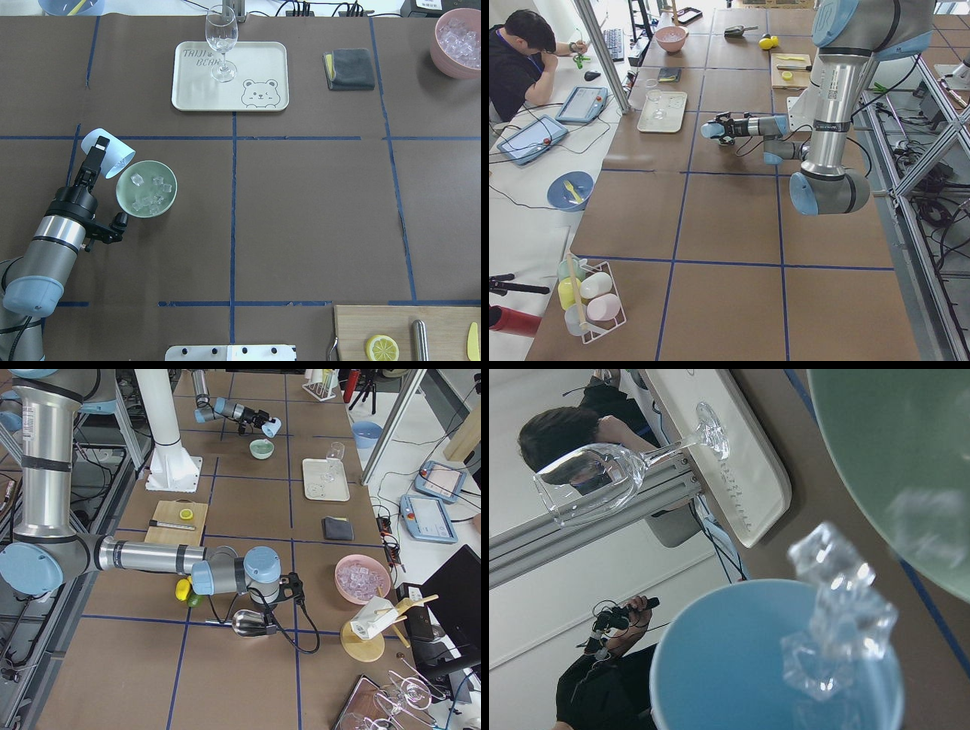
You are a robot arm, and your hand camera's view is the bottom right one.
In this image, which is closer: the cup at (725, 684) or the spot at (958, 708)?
the cup at (725, 684)
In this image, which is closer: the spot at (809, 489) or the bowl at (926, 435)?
the bowl at (926, 435)
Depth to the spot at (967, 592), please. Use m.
~0.146 m
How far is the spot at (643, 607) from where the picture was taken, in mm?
~1412 mm
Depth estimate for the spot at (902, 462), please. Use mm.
~180 mm
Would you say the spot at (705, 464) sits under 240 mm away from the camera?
no
